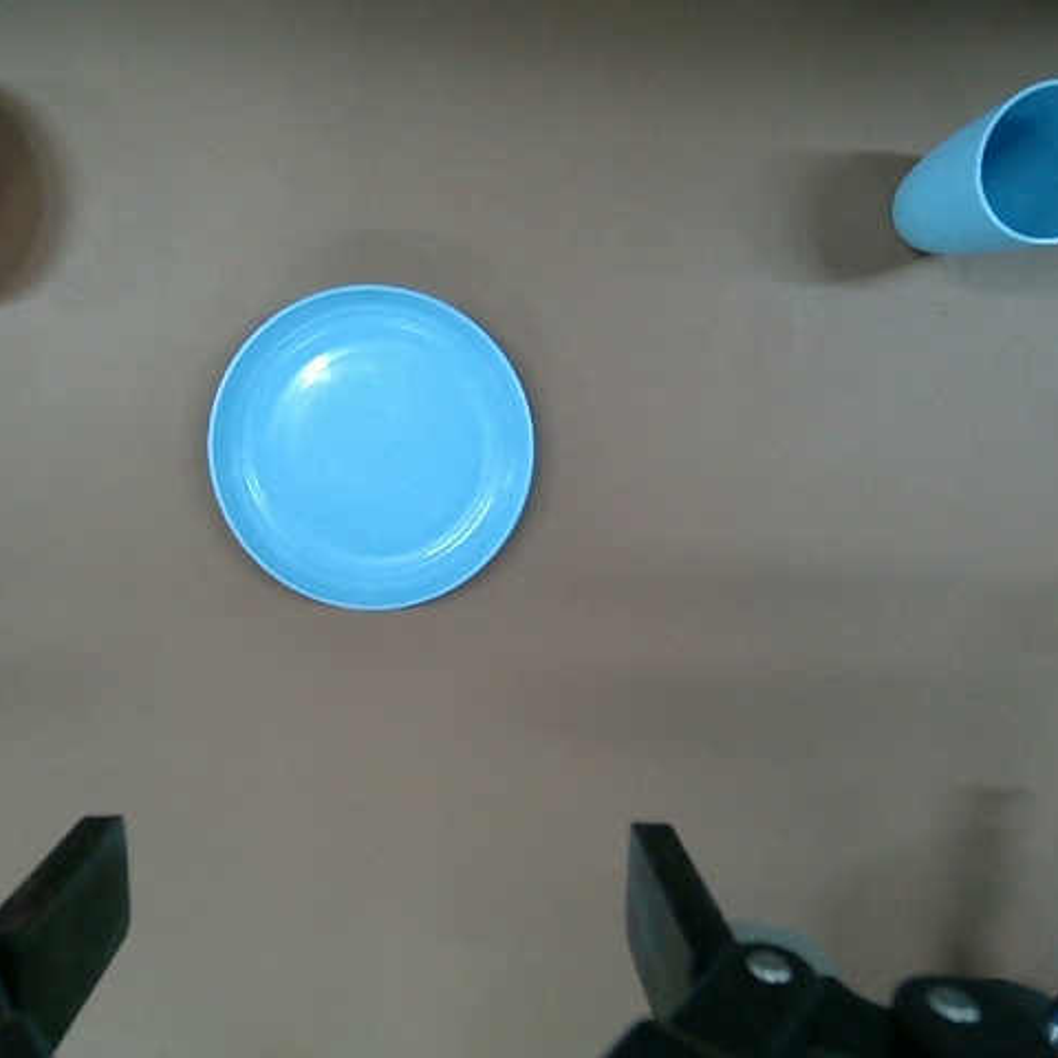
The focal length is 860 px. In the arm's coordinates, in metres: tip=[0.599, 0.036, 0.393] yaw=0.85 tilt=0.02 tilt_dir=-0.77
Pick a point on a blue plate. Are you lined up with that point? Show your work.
Blue plate: pixel (371, 417)
Spot straight below the gripper: (419, 544)
Gap right in the picture ≈ -0.030 m
Gap up in the picture ≈ 0.081 m
Picture right, in the arm's axes = (cos(yaw), sin(yaw)) = (cos(0.85), sin(0.85)) = (0.660, 0.751)
Picture up, in the arm's axes = (-sin(yaw), cos(yaw)) = (-0.751, 0.660)
Move = gap right × picture right + gap up × picture up = -0.030 × (0.660, 0.751) + 0.081 × (-0.751, 0.660) = (-0.081, 0.031) m
Goal = tip + move = (0.599, 0.036) + (-0.081, 0.031) = (0.518, 0.067) m
Distance to move = √((-0.081)² + 0.031²) = 0.087 m
Lined up (within 0.02 m)? 0.087 ≥ 0.02, so no
